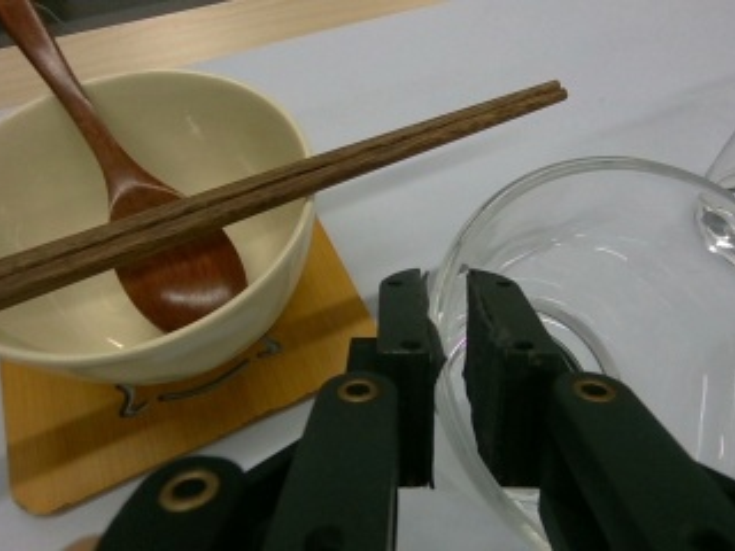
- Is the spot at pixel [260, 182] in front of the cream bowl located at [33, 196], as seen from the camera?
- Yep.
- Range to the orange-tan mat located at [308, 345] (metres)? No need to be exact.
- Close to 0.21m.
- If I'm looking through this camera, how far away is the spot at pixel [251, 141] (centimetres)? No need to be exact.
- Approximately 20cm.
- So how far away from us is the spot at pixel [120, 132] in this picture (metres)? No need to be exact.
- Its depth is about 0.21m.
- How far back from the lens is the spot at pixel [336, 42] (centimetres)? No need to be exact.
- Roughly 32cm.
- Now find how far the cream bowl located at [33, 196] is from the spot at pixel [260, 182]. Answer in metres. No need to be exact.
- roughly 0.10m
